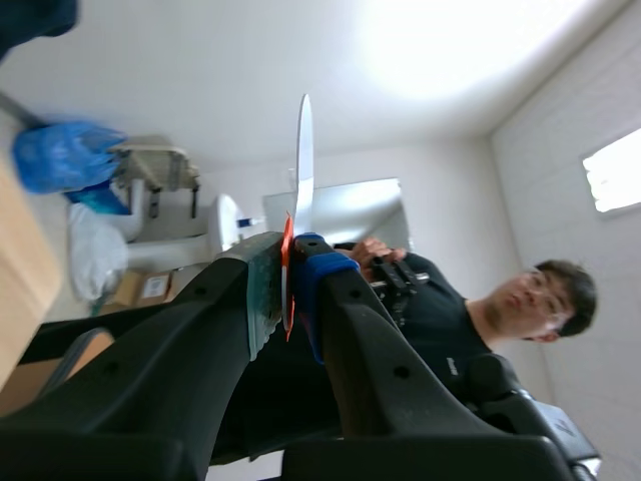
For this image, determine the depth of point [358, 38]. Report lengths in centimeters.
It's roughly 141.1 cm from the lens.
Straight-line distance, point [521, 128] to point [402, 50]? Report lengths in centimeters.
That's roughly 101.6 cm.
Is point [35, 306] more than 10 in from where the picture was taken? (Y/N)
Y
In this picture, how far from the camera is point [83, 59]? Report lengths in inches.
It's 52.3 in away.
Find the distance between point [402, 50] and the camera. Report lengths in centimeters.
150.2 cm, roughly.
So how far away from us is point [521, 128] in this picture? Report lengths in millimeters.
Its depth is about 2140 mm.
